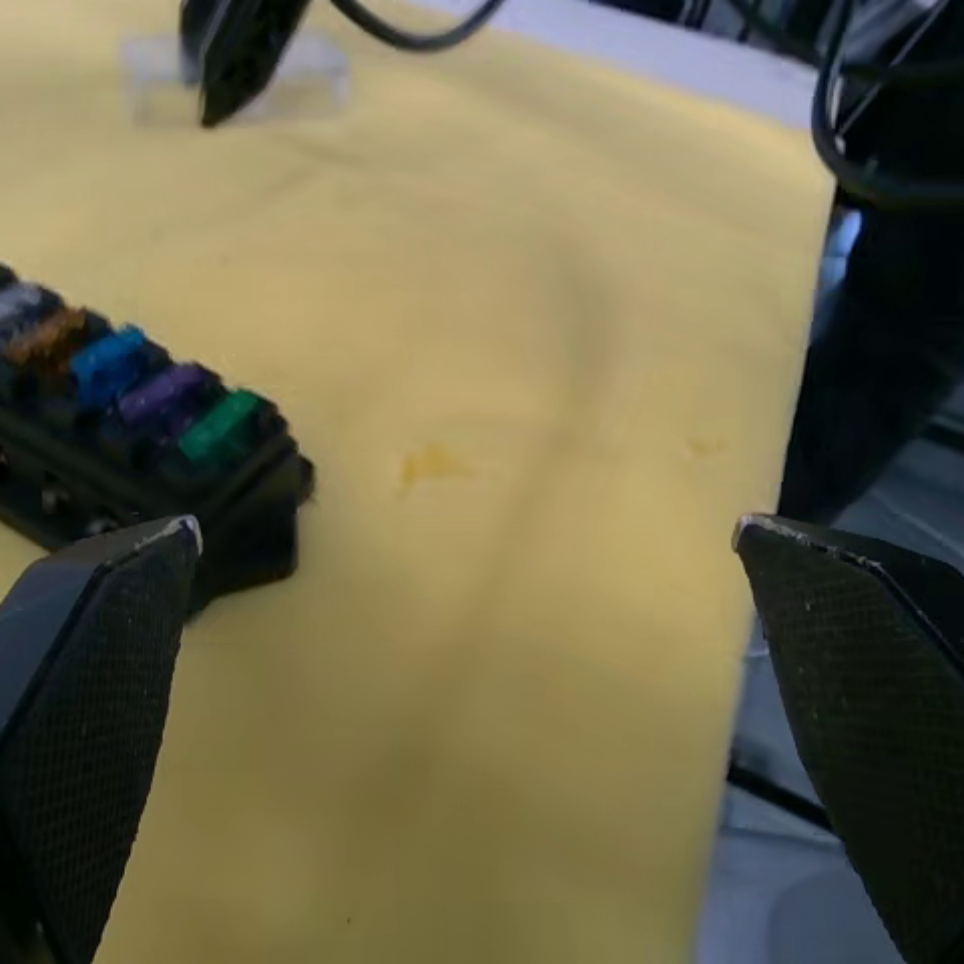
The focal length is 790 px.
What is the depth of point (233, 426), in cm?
16.3
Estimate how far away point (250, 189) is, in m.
0.309
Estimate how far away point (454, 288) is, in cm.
27.7
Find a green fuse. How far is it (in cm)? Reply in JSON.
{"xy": [219, 432], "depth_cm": 16.0}
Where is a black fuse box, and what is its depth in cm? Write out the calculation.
Location: (55, 416)
Opposite edges: (42, 543), (141, 333)
Size in pixels = sqrt((141 - 42)^2 + (543 - 333)^2) = 232 px
Real size: about 5.2 cm
Distance from the camera = focal length * real size / size in pixels = 790 * 5.2 / 232 = 17.7 cm
